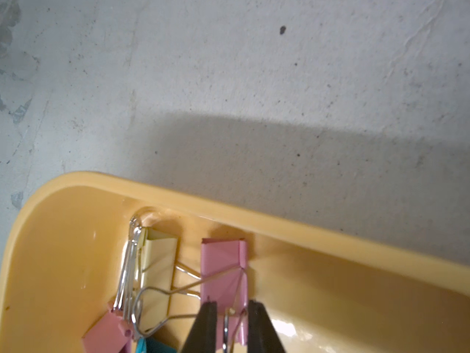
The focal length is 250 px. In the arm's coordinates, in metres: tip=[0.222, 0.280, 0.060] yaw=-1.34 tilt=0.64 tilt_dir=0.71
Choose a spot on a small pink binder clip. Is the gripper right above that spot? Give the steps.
Small pink binder clip: at (222, 261)
Where the gripper would land: (233, 319)
Gap right in the picture ≈ -0.018 m
Gap up in the picture ≈ 0.012 m
Picture right, in the arm's axes = (cos(yaw), sin(yaw)) = (cos(-1.34), sin(-1.34)) = (0.229, -0.973)
Picture up, in the arm's axes = (-sin(yaw), cos(yaw)) = (0.973, 0.229)
Move = gap right × picture right + gap up × picture up = -0.018 × (0.229, -0.973) + 0.012 × (0.973, 0.229) = (0.008, 0.020) m
Target = tip + move = (0.222, 0.280) + (0.008, 0.020) = (0.230, 0.300) m
Distance to move = √(0.008² + 0.020²) = 0.022 m
Lined up (within 0.02 m)? 0.022 ≥ 0.02, so no
